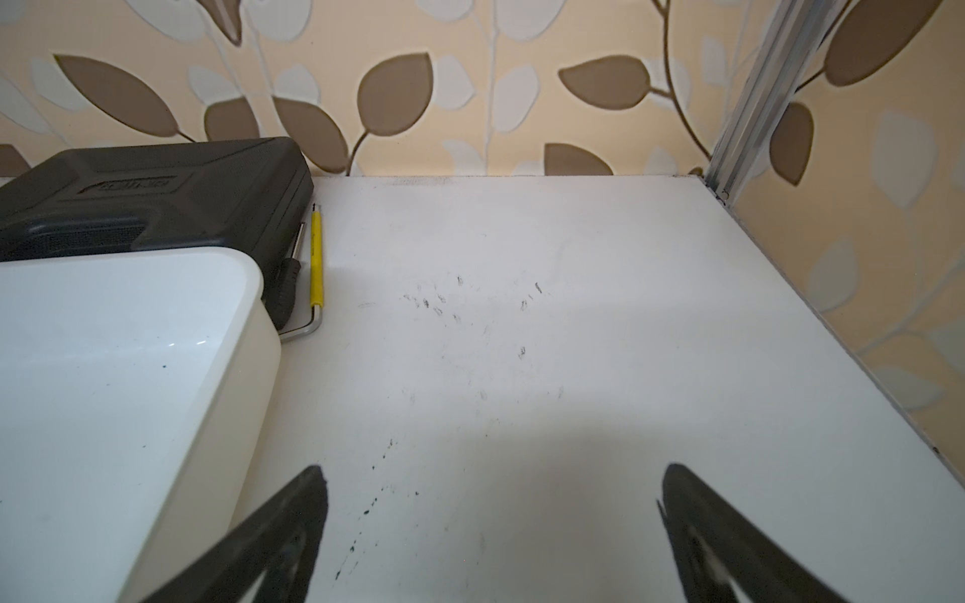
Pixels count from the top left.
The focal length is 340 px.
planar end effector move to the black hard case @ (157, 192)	left: 28cm and up: 4cm
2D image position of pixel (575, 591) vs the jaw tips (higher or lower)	lower
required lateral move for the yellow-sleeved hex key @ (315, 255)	left
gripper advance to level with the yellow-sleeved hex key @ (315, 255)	23cm
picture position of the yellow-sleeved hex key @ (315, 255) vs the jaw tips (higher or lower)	higher
